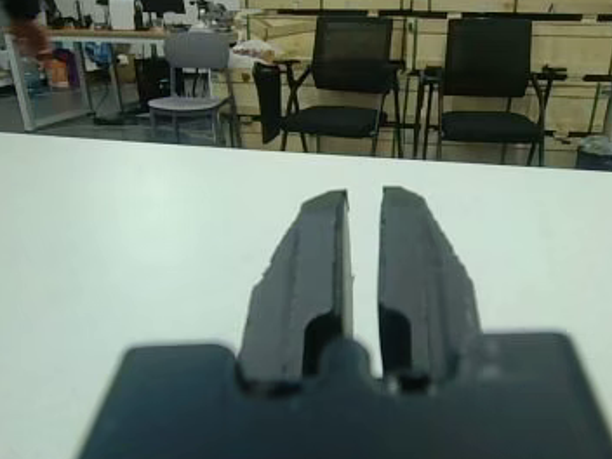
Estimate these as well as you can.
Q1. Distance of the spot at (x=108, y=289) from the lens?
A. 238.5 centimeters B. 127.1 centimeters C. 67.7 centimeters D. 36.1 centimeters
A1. D.

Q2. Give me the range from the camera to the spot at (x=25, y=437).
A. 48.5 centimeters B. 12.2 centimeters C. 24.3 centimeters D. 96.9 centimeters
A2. C.

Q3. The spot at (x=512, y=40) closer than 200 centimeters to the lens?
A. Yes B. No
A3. B.

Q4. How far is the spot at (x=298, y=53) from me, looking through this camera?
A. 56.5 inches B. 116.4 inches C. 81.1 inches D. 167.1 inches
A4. B.

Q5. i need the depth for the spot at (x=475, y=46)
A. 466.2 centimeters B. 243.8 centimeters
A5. B.

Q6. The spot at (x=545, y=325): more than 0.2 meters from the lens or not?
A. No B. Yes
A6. B.

